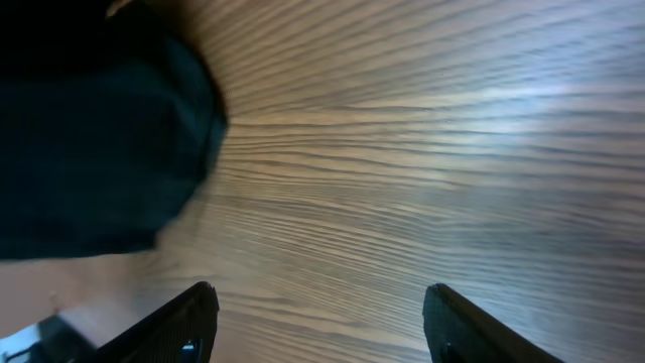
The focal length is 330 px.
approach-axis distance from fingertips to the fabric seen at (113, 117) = 18.7 cm
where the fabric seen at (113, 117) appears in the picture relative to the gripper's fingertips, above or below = above
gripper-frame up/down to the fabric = 0.8 cm up
